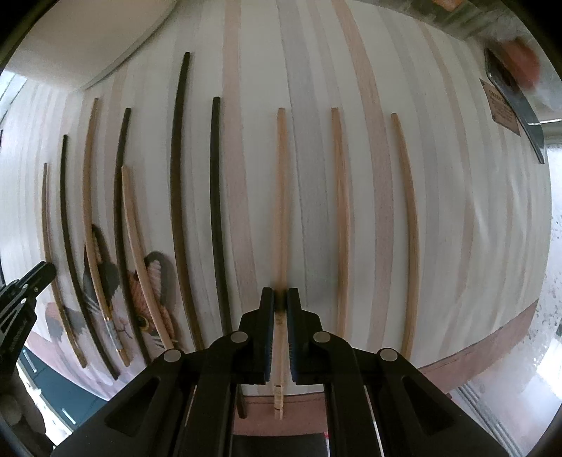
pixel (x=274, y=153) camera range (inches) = 4
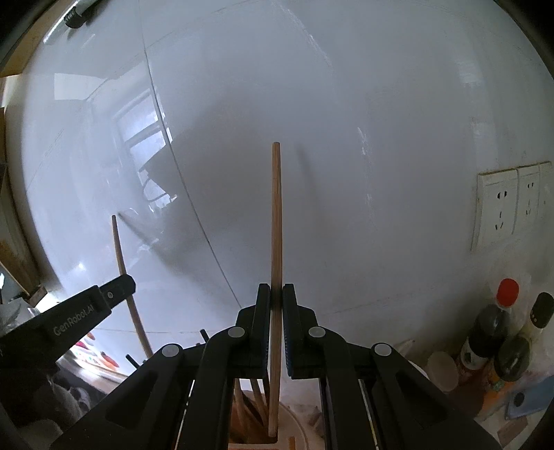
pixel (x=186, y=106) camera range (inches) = 5
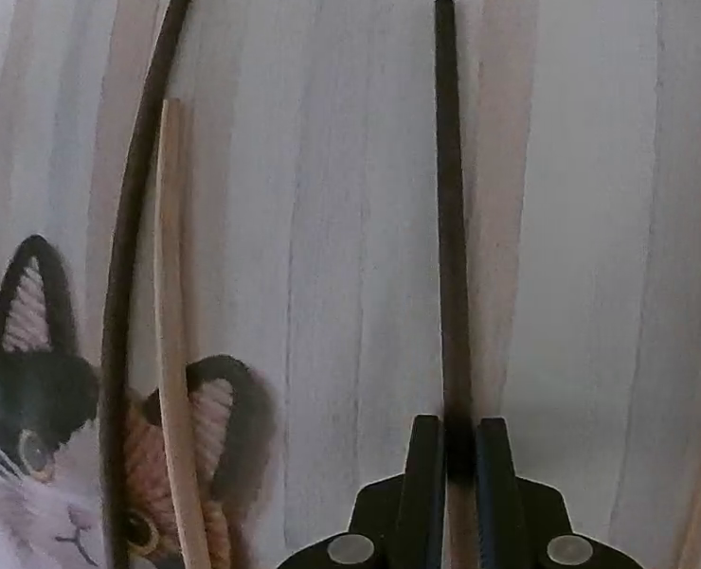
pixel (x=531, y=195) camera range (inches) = 5
